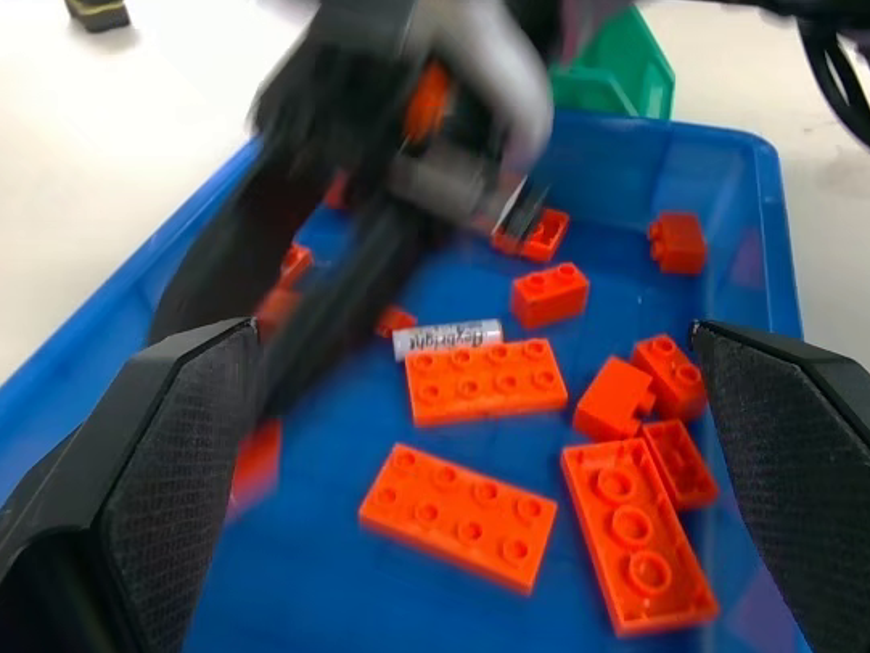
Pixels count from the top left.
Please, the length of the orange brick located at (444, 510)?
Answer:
Judging from the image, the orange brick located at (444, 510) is about 5.7 cm long.
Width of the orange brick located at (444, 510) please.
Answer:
The true width of the orange brick located at (444, 510) is 2.9 cm.
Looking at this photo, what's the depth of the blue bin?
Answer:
The blue bin sits 19.3 cm from the camera.
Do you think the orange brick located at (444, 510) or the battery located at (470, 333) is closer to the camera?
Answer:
From the camera's viewpoint, the closer of the orange brick located at (444, 510) and the battery located at (470, 333) is the orange brick.
